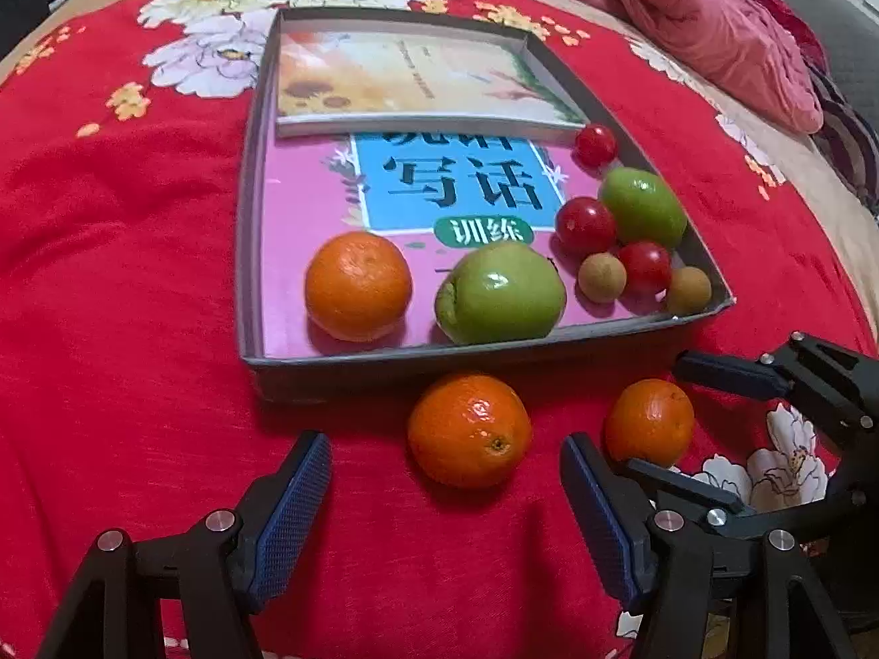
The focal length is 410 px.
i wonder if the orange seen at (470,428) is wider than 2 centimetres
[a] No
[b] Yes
[b]
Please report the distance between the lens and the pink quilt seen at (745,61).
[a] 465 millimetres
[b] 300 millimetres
[a]
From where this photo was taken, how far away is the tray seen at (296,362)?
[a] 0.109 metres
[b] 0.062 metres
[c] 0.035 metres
[a]
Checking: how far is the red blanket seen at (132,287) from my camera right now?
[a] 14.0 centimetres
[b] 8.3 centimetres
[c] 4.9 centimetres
[a]
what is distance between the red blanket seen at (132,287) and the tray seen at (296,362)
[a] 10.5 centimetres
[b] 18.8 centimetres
[a]
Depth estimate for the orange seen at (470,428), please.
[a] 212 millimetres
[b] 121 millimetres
[b]
